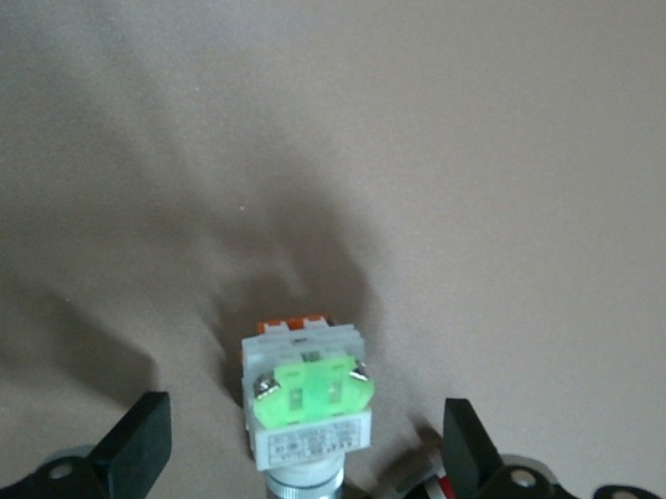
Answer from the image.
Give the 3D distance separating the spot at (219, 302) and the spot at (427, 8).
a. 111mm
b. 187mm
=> a
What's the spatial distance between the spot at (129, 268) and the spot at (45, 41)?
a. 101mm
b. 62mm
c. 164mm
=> b
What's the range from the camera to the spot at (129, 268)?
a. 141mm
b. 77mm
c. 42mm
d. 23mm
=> a
